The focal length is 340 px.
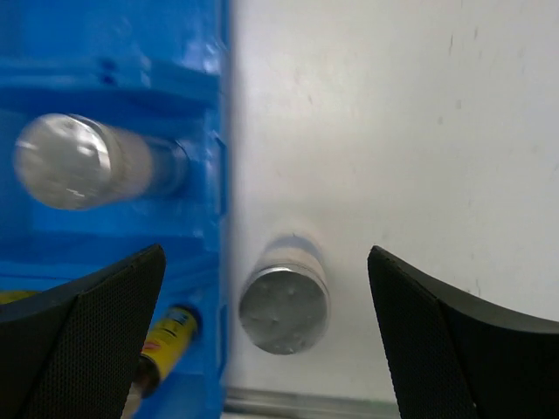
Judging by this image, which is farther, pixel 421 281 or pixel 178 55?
pixel 178 55

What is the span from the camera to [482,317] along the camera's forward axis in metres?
0.07

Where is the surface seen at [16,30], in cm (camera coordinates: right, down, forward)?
(-26.8, -18.7, 34.5)

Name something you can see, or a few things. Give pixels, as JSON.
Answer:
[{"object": "bin", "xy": [131, 52]}]

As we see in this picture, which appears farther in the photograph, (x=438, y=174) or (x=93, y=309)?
(x=438, y=174)

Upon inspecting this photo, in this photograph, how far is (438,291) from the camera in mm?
93

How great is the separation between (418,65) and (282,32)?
0.14 meters

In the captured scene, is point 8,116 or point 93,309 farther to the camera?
point 8,116

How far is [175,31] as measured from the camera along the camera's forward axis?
339 millimetres

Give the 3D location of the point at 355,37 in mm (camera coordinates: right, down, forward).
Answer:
(73, -171, 328)

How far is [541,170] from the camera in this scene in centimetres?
32.7

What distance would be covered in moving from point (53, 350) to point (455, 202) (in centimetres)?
34.7

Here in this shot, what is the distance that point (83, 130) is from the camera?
20.1cm

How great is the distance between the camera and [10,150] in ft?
1.12

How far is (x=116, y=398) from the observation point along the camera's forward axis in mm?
107

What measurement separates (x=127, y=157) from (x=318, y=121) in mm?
189

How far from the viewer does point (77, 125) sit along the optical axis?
0.660 feet

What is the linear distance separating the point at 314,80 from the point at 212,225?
0.17 metres
